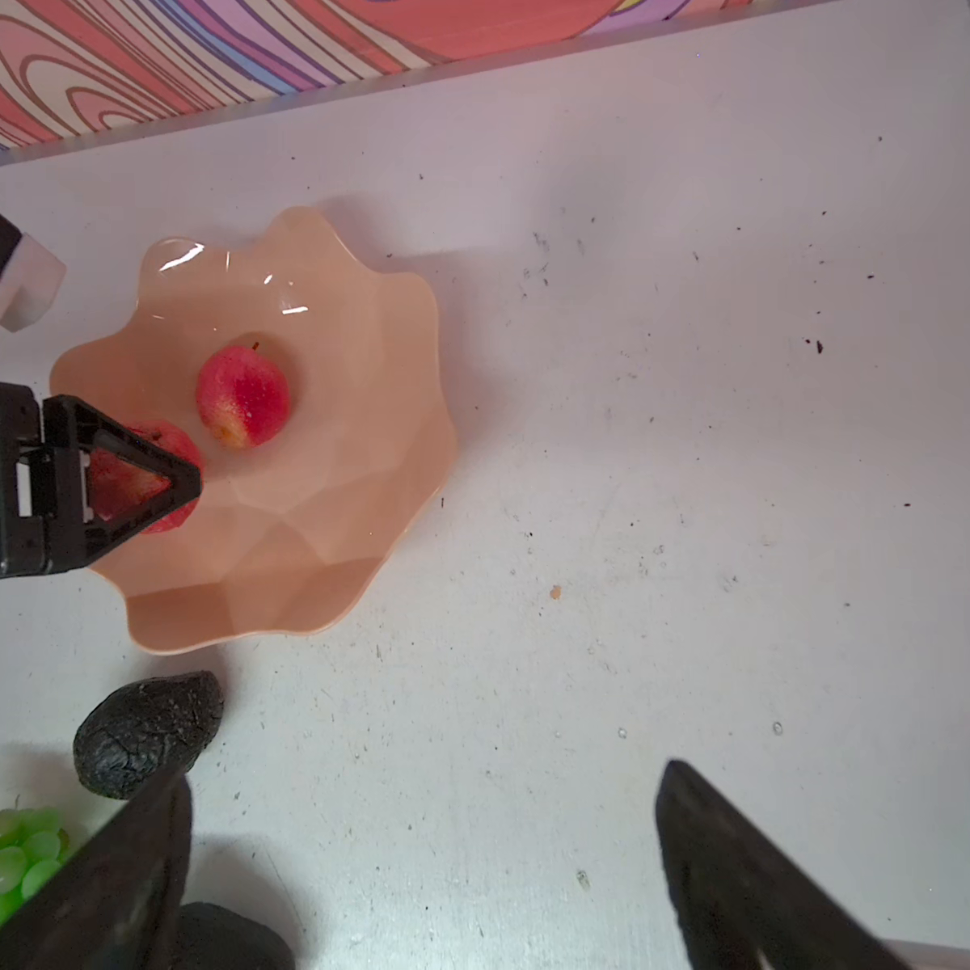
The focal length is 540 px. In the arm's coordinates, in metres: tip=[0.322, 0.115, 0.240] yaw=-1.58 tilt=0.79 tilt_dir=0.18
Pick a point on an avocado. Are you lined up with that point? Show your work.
Avocado: pixel (149, 733)
Where the gripper would land if lowered vertically: (486, 705)
Error right in the picture ~ -0.175 m
Error up in the picture ~ -0.012 m
Picture right, in the arm's axes = (cos(yaw), sin(yaw)) = (cos(-1.58), sin(-1.58)) = (-0.009, -1.000)
Picture up, in the arm's axes = (-sin(yaw), cos(yaw)) = (1.000, -0.009)
Move = error right * picture right + error up * picture up = -0.175 * (-0.009, -1.000) + (-0.012) * (1.000, -0.009) = (-0.010, 0.175) m
New position = tip + move = (0.322, 0.115) + (-0.010, 0.175) = (0.312, 0.290) m
Length of the move = sqrt((-0.010)**2 + 0.175**2) = 0.175 m
Lined up (within 0.02 m)? 0.175 >= 0.02, so no
